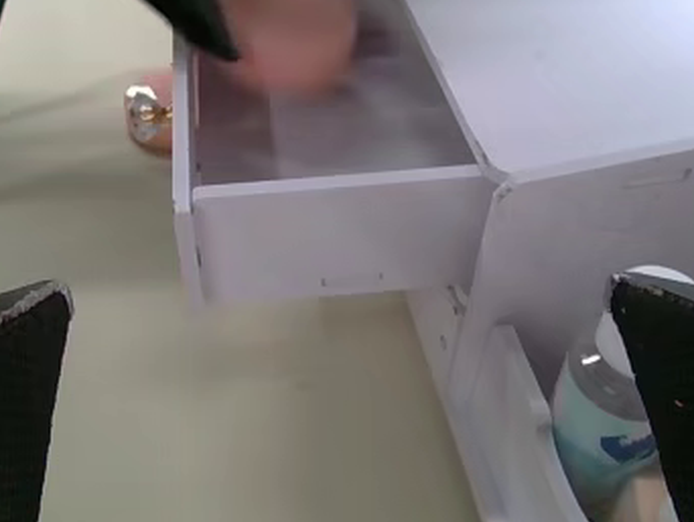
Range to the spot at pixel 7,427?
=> 7.6cm, roughly.
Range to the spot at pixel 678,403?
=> 9.2cm, roughly.
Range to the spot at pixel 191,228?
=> 22.1cm, roughly.
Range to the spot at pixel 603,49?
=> 26.1cm, roughly.
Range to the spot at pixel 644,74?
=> 25.1cm, roughly.
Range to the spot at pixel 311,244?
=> 23.5cm, roughly.
